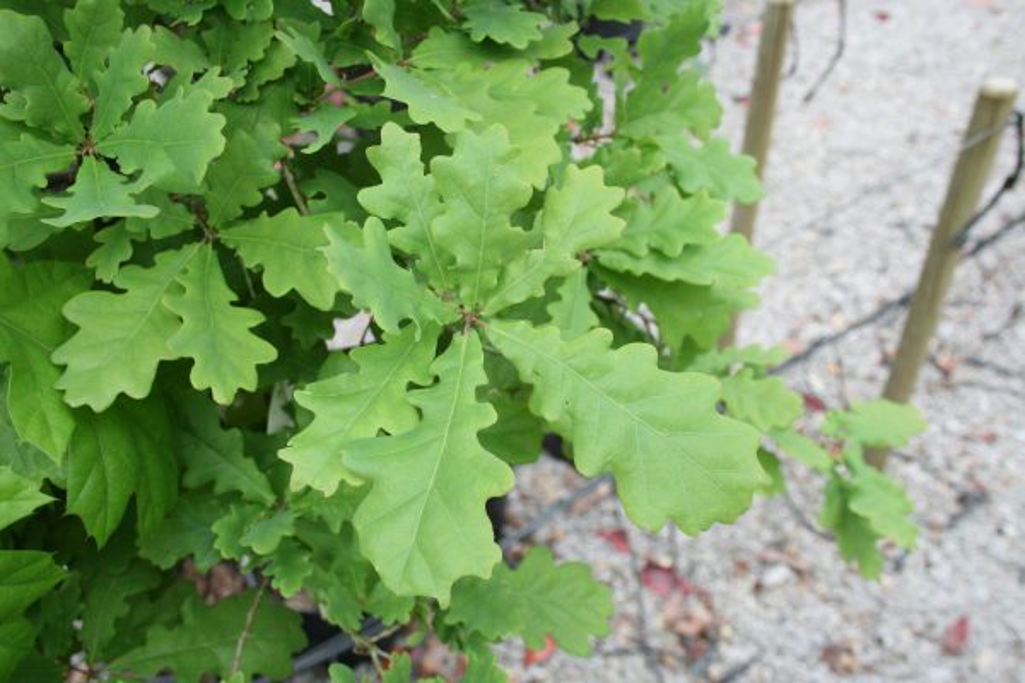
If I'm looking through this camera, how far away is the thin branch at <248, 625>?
about 84.4 cm
